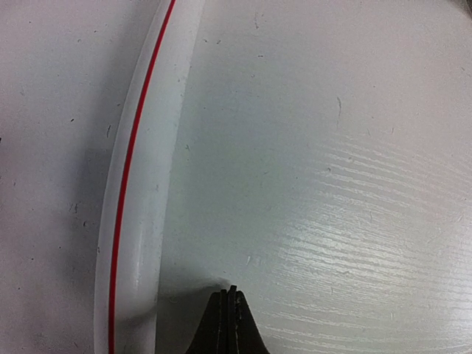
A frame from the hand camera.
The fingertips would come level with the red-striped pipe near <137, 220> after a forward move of 1.8 centimetres.
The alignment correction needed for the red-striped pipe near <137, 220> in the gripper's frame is 3.9 centimetres to the left and 2.6 centimetres up.
